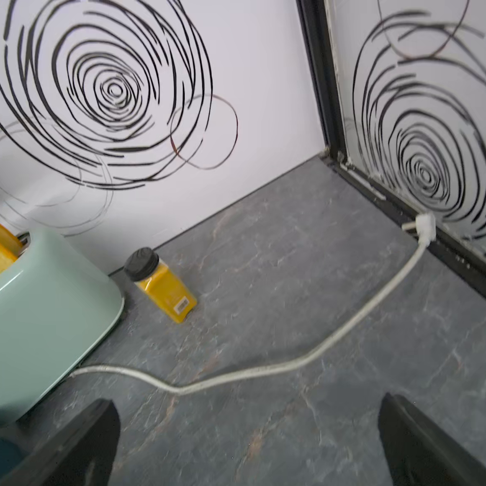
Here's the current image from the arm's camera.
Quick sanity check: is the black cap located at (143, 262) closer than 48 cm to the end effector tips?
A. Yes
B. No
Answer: A. Yes
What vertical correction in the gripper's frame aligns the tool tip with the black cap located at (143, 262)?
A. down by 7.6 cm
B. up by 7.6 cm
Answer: A. down by 7.6 cm
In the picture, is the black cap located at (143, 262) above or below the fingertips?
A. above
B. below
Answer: A. above
